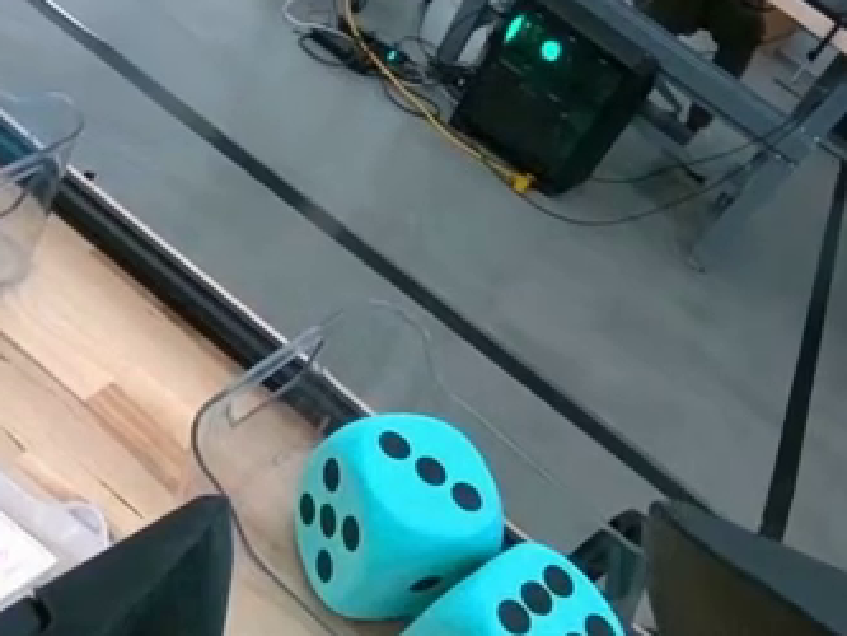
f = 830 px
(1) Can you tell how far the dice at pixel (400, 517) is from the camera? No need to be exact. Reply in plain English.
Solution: 38cm or so.
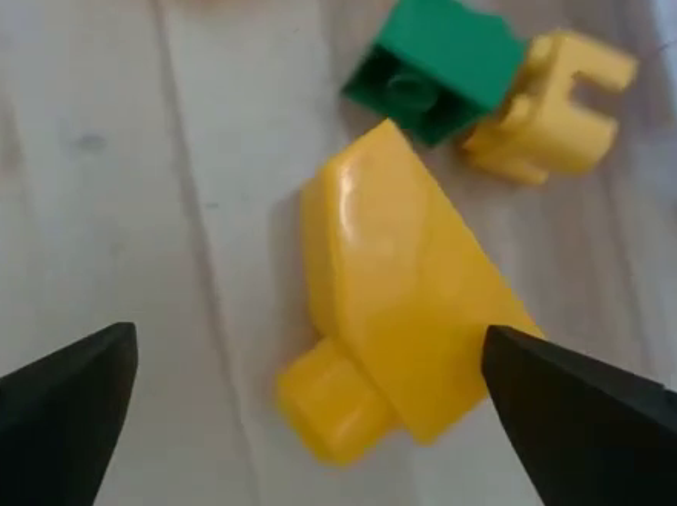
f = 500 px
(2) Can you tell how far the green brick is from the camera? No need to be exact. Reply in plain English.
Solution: 11cm or so.
